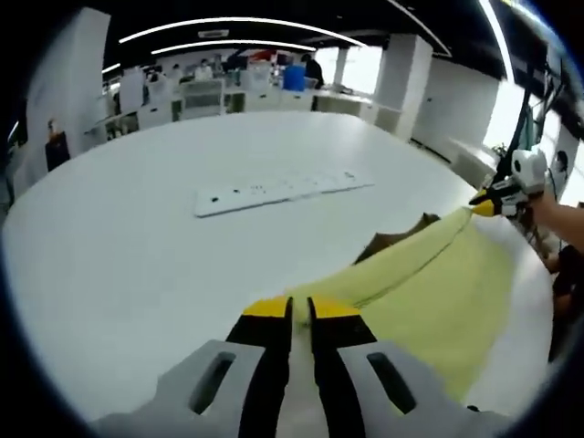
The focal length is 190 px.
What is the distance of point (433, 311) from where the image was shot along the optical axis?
141 millimetres

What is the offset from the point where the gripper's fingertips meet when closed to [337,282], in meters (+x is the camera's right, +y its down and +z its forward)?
(0.033, 0.004, 0.024)

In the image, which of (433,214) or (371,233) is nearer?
(371,233)

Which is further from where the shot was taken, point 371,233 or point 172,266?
point 371,233

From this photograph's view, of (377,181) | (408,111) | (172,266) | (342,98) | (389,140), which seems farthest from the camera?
(408,111)

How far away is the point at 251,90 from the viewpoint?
5.638ft

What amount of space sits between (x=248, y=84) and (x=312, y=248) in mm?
2114

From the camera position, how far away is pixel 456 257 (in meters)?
0.20

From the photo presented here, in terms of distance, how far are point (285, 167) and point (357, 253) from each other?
200 millimetres

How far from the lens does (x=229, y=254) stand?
182 mm

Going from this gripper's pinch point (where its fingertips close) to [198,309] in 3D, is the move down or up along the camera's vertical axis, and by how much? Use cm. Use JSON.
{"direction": "down", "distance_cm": 2.9}

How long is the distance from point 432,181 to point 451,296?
1.108 feet

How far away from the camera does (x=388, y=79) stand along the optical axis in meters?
3.13

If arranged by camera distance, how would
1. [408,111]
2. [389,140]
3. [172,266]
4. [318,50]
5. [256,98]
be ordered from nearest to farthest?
[172,266], [389,140], [256,98], [408,111], [318,50]

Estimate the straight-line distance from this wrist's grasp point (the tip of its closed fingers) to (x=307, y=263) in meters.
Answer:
0.06

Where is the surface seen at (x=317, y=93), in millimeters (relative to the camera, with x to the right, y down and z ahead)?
(233, -1633, 2247)

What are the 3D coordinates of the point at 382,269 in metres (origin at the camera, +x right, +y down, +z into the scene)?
(0.080, 0.053, 0.170)

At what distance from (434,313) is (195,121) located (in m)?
0.79

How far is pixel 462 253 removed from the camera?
8.12 inches

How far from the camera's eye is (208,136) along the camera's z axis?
435 mm

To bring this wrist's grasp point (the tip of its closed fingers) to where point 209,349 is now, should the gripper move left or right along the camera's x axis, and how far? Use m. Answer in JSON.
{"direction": "left", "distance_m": 0.031}

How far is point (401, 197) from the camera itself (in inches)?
12.13

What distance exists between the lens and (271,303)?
9.8cm

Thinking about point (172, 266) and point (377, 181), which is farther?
point (377, 181)

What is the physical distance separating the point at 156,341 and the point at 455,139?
5001mm

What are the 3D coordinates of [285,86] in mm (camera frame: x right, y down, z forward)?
(-187, -1642, 2088)

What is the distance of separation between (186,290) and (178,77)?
21.533 feet
